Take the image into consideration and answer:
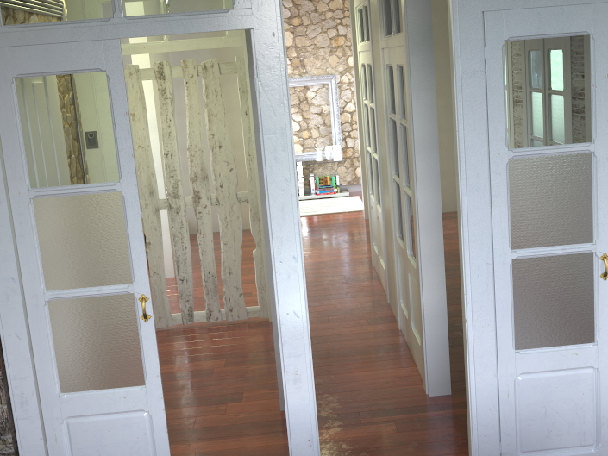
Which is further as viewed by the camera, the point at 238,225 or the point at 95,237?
the point at 238,225

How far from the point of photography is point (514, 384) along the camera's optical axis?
3338mm

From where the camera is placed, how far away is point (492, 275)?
3.25 metres

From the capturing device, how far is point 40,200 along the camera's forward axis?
123 inches

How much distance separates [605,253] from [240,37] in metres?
3.43

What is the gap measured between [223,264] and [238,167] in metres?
3.53

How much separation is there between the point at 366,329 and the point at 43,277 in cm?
310

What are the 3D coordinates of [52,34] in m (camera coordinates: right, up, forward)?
(-0.97, 0.75, 2.96)

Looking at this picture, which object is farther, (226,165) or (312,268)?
(312,268)

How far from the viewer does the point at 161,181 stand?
7.55 m

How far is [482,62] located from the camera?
9.91 ft

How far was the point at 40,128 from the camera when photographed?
3.07 meters

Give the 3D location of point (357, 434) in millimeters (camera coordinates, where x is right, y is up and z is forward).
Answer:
(296, -1133, 4252)

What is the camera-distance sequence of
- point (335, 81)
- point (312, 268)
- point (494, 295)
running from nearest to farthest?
1. point (494, 295)
2. point (312, 268)
3. point (335, 81)

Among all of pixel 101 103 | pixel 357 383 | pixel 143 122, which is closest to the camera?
pixel 101 103

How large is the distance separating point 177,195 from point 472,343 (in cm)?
331

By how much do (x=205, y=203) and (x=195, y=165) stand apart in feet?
0.99

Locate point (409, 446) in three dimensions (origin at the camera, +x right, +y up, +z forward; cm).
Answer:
(56, -115, 407)

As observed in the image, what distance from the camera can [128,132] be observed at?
306 centimetres

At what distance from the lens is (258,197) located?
19.6ft

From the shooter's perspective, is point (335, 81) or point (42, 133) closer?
point (42, 133)

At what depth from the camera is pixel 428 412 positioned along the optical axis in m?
4.42

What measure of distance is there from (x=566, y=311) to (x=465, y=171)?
2.54 ft
